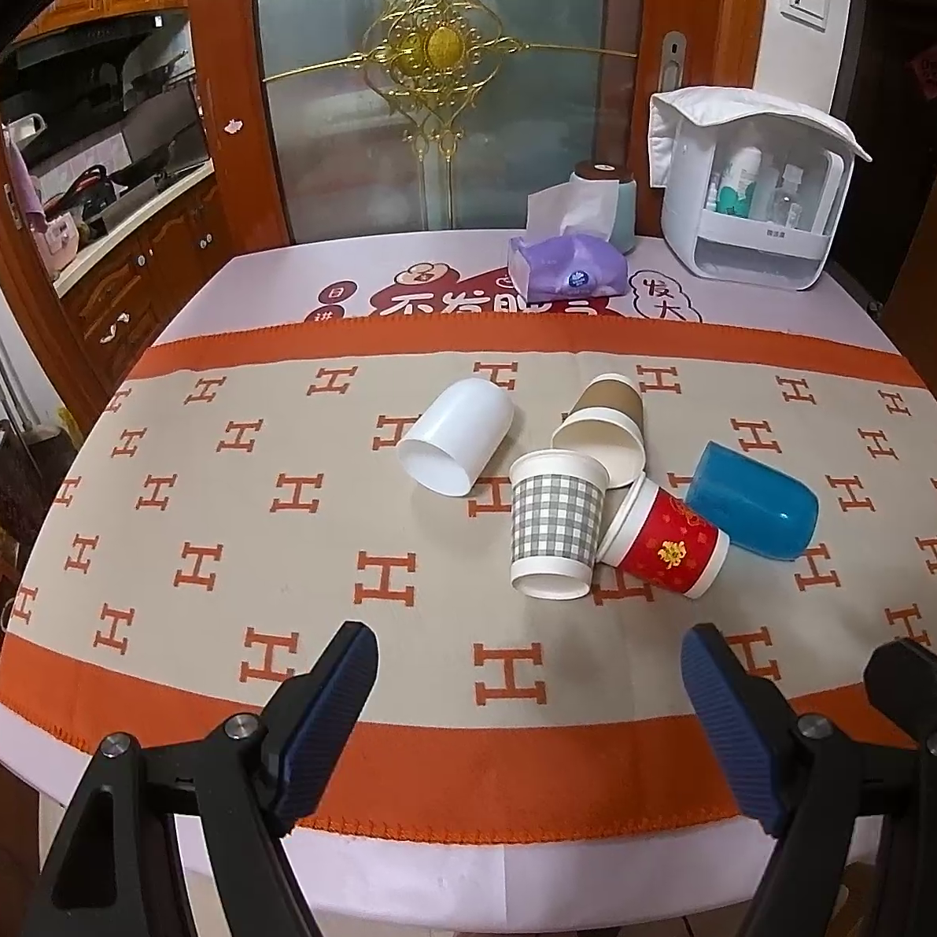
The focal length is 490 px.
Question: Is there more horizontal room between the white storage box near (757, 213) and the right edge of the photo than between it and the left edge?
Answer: no

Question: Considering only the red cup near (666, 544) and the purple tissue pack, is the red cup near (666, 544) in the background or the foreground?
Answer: the foreground

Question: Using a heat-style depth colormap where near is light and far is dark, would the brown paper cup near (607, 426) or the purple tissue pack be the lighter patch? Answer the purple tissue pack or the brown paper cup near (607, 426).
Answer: the brown paper cup

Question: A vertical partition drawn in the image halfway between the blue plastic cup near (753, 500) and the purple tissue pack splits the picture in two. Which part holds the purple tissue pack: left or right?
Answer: left

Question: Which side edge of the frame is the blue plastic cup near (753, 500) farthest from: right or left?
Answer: left

